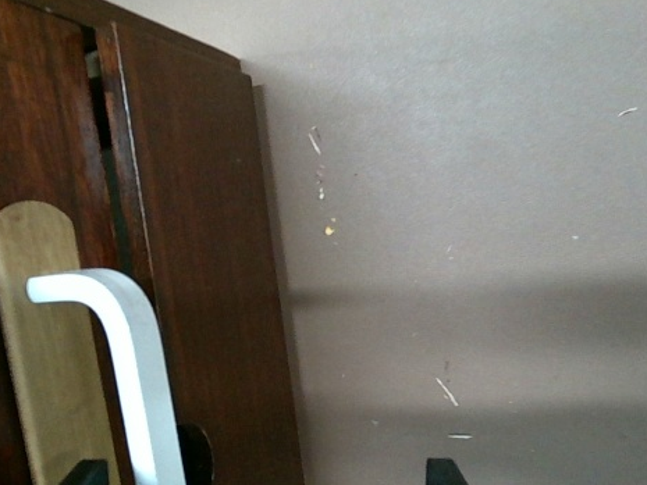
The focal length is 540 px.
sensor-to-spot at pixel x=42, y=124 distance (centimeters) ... 15.5
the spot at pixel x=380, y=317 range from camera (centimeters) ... 27.6
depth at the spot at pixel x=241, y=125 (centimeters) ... 26.0
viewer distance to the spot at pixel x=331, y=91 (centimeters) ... 27.0
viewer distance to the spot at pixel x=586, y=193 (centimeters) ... 23.9
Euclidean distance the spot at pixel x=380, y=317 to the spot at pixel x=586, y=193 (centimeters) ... 11.0
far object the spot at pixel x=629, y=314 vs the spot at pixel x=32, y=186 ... spot at pixel x=629, y=314
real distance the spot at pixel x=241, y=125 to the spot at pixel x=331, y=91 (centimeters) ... 4.8
